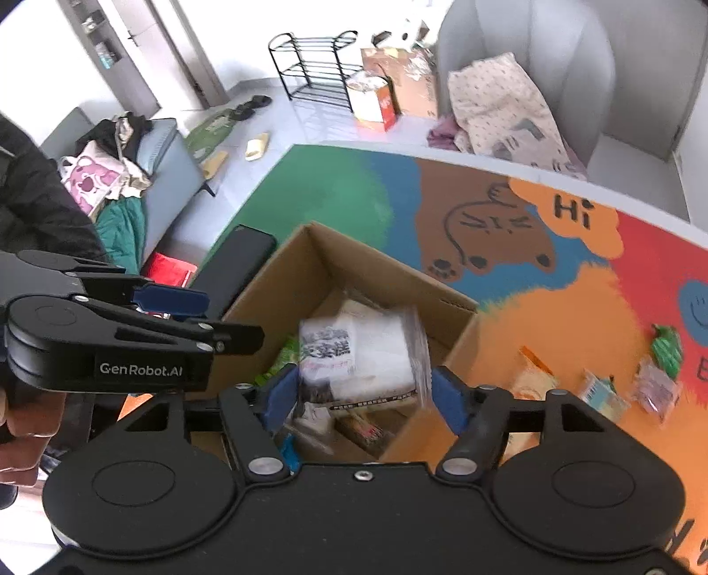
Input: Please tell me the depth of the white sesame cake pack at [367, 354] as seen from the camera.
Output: 132 mm
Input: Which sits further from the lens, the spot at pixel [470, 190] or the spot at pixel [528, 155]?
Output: the spot at pixel [528, 155]
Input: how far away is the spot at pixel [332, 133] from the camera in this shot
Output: 1707 mm
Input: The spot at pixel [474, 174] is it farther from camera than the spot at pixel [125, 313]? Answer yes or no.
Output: yes
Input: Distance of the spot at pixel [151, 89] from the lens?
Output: 2522 mm
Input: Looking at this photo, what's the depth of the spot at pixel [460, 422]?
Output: 94 mm
